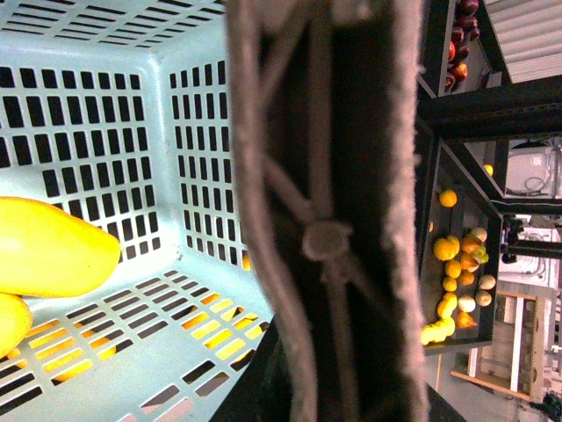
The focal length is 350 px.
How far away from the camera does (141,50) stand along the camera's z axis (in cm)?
28.6

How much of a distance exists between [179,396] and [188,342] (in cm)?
4.5

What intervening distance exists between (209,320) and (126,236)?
0.114m

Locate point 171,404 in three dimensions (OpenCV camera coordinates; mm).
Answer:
(-68, 118, 217)

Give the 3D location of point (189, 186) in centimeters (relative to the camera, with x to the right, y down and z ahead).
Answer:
(-8.7, -2.7, 33.4)

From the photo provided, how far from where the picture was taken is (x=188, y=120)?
0.311 meters

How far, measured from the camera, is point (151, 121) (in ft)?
1.039

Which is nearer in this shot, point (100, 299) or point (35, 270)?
point (35, 270)

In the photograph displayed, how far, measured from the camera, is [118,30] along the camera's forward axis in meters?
0.242

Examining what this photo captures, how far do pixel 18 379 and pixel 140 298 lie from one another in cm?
10.1

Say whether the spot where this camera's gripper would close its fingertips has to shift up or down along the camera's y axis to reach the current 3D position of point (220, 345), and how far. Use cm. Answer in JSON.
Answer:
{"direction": "down", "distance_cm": 7.7}

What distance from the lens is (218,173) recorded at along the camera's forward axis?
12.21 inches

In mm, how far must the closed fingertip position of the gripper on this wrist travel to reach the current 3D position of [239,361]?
177

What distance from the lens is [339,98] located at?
0.074 metres

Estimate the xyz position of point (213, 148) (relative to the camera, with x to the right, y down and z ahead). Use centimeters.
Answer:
(-5.8, -5.9, 30.5)

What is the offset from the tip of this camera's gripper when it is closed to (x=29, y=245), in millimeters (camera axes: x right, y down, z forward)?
(-161, -3, 108)

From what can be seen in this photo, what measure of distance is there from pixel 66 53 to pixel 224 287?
0.225m

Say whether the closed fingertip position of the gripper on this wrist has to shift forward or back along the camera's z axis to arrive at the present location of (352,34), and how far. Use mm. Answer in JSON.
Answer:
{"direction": "back", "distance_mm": 32}

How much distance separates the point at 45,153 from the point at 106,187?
52mm

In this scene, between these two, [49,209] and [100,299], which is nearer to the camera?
[49,209]

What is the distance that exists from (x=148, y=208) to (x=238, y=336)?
0.487 feet

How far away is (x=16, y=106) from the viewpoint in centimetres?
24.9

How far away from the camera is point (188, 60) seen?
0.953 ft

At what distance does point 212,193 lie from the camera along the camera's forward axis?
0.322m

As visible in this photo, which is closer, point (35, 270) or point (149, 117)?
point (35, 270)
